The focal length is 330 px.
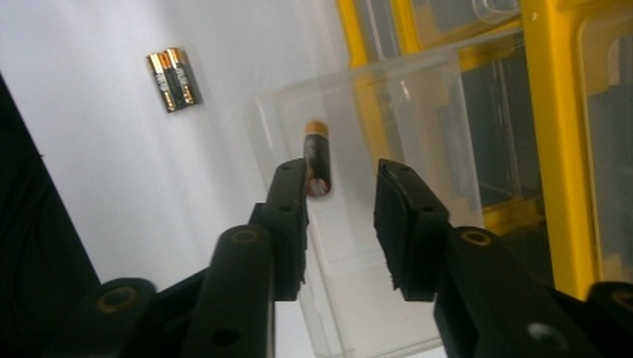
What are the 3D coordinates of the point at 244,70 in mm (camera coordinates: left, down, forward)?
(65, -97, 292)

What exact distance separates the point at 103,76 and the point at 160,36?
0.195 ft

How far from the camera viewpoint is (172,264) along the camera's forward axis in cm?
31.5

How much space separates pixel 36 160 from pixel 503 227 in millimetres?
477

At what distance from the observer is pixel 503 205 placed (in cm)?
22.3

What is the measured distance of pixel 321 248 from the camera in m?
0.334

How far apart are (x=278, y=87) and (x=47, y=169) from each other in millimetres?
215

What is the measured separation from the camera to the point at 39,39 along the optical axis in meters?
0.263

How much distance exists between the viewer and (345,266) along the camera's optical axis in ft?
1.122

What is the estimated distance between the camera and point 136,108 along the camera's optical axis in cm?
28.4

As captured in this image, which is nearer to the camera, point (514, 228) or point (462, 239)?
point (462, 239)

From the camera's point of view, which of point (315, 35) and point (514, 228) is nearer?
point (514, 228)

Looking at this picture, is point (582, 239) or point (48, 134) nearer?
point (582, 239)

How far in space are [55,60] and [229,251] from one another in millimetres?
304

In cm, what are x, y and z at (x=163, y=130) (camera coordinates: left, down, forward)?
(13.7, -4.3, 29.0)

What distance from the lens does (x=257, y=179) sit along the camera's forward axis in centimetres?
31.2

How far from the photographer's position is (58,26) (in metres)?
0.263
